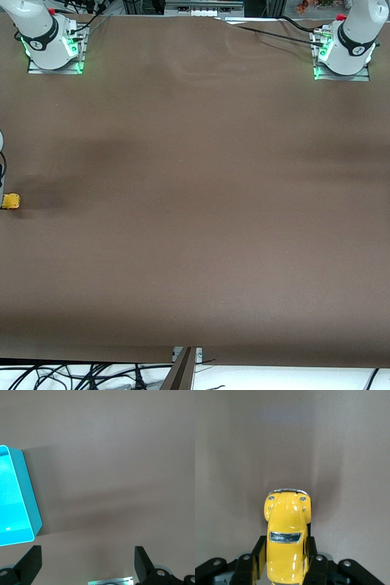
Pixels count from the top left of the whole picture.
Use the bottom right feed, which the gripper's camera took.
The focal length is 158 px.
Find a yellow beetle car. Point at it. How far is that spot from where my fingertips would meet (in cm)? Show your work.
Where the fingertips would meet: pixel (288, 545), depth ~ 16.4 cm
Yellow beetle car: pixel (286, 540), depth ~ 13.4 cm
Forward = object depth - fingertip depth = 13.4 - 16.4 = -3.0 cm
Right of the fingertips ~ 0.0 cm
Down from the fingertips ~ -1.5 cm
Total distance = sqrt(forward**2 + right**2 + down**2) = sqrt((-3.0)**2 + 0.0**2 + (-1.5)**2) = 3.4 cm
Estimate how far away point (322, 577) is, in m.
0.09
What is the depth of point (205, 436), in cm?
16.4
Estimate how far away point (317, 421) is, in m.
0.15
